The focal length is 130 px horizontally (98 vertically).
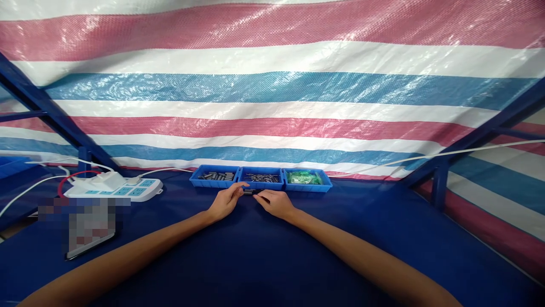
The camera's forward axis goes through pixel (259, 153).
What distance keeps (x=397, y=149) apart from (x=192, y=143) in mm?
658

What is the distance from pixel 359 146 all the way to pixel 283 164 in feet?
0.826

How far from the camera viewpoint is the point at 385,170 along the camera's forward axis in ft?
1.624

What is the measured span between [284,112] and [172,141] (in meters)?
0.355

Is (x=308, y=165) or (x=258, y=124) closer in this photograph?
(x=258, y=124)

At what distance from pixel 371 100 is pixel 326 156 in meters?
0.229

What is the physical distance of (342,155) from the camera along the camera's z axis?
0.441m

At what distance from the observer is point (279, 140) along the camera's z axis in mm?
414

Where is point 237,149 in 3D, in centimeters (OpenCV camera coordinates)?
(-7.4, -1.8, 45.2)

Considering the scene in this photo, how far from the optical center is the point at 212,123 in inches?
14.11

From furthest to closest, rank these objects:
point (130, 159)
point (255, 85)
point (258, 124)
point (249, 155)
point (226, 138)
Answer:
point (130, 159) → point (249, 155) → point (226, 138) → point (258, 124) → point (255, 85)

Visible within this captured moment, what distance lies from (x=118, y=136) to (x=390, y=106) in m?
0.793

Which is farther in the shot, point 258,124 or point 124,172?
point 124,172

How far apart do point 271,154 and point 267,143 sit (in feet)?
0.177

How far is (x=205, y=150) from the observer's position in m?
0.449

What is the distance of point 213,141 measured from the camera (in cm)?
41.6

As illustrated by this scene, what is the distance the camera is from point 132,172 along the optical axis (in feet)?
1.826

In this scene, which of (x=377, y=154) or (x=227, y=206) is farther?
(x=377, y=154)

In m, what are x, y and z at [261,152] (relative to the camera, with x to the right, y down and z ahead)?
(0.008, -0.001, 0.445)

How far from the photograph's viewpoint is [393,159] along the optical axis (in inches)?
18.04

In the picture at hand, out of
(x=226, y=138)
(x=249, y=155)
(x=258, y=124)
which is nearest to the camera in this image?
(x=258, y=124)

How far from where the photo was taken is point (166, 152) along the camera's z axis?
44.5 cm

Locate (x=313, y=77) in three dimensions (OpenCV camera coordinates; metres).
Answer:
(0.115, -0.212, 0.280)
